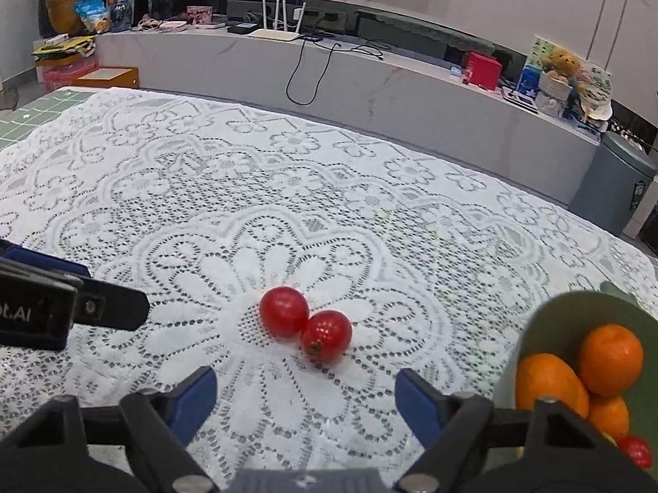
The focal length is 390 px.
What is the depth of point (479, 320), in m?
0.273
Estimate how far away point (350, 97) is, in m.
1.398
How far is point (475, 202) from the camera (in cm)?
39.5
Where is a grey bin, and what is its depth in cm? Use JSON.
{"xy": [620, 174], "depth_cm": 96.1}
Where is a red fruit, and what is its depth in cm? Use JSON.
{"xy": [282, 309], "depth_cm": 23.2}
